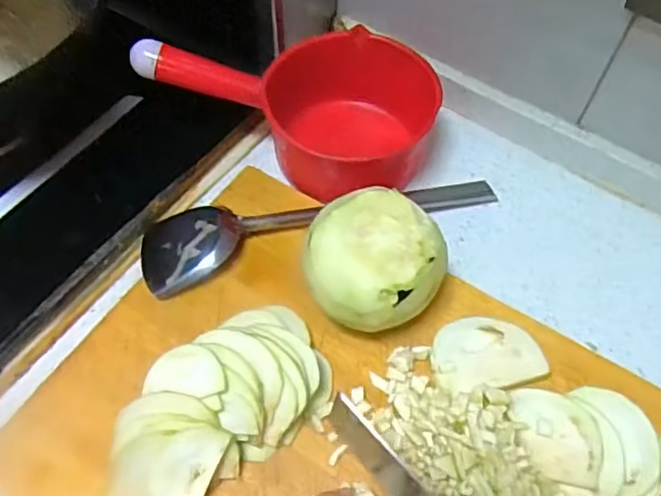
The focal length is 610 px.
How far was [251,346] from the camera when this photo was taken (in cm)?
45.0

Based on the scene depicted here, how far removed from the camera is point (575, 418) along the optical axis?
456mm

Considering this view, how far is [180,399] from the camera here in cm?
43.5

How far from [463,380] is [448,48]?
396 mm

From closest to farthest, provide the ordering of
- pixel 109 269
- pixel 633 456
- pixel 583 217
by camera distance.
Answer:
1. pixel 633 456
2. pixel 109 269
3. pixel 583 217

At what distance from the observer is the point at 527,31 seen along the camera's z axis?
0.66m

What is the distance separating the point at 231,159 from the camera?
2.057 feet

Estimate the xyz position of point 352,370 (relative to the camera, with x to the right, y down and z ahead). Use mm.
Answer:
(18, 100, 501)

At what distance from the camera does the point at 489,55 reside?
685 millimetres

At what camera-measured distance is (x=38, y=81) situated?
1.958 ft

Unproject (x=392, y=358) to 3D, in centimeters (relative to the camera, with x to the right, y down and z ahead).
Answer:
(5.0, 9.0, 49.7)

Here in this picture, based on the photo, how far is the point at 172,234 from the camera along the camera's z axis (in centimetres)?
55.8

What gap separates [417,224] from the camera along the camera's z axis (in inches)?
18.66

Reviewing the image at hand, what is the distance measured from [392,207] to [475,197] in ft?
0.56

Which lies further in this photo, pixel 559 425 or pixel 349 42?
pixel 349 42

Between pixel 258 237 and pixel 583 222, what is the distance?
32.2 cm

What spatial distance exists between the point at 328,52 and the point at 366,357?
0.974ft

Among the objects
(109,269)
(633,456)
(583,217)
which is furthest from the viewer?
(583,217)

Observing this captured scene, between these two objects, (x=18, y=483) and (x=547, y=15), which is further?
(x=547, y=15)

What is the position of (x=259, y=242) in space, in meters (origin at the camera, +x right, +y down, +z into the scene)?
(-0.064, -0.005, 0.549)

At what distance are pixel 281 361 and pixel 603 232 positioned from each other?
0.36 m

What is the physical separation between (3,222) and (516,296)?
1.592 ft

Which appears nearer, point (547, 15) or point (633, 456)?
point (633, 456)
